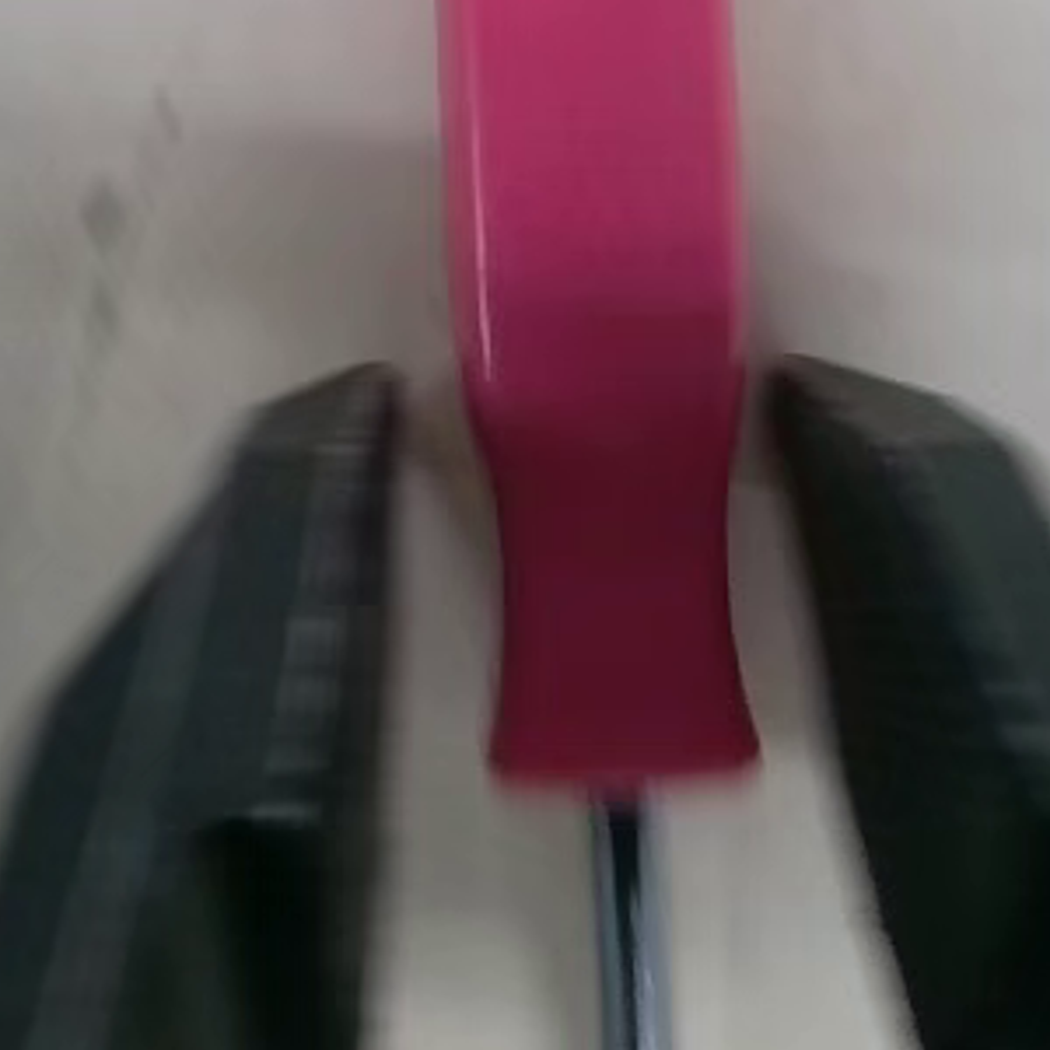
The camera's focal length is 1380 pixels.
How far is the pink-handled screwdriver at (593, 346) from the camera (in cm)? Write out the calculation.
True size ≈ 1.9 cm
Endpoints: (459, 354), (738, 339)
Apparent size = √((738 - 459)² + (354 - 339)²) = 279 px
Depth = focal length · true size / apparent size = 1380 · 1.9 / 279 = 9.4 cm
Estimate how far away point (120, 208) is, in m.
0.11
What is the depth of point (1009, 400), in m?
0.10
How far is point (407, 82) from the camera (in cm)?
10.5
